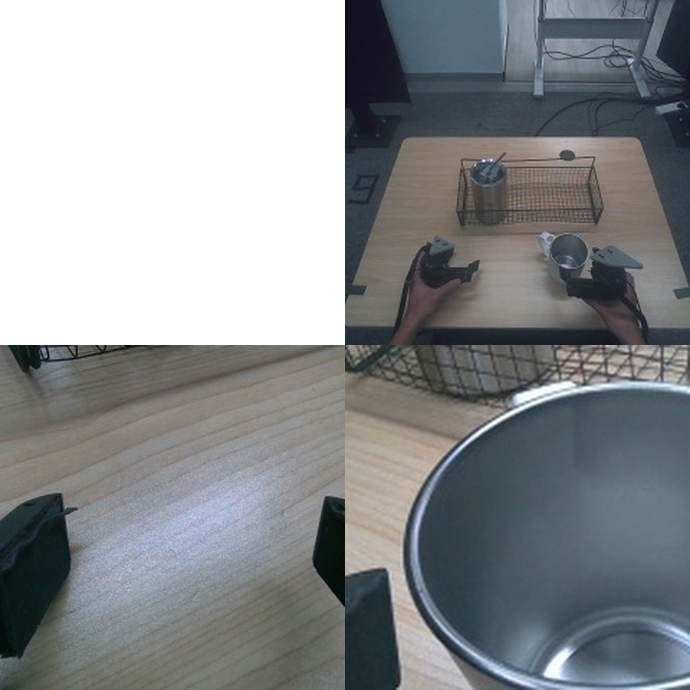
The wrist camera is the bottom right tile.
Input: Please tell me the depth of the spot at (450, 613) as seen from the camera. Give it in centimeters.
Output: 11.9 centimeters
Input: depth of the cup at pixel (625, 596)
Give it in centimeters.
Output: 18.1 centimeters
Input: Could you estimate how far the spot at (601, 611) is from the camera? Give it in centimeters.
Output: 18.5 centimeters
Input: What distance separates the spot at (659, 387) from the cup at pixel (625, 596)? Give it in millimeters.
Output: 78 millimeters
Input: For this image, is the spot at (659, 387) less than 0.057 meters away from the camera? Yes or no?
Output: No
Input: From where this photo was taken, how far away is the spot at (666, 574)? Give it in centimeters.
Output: 16.9 centimeters
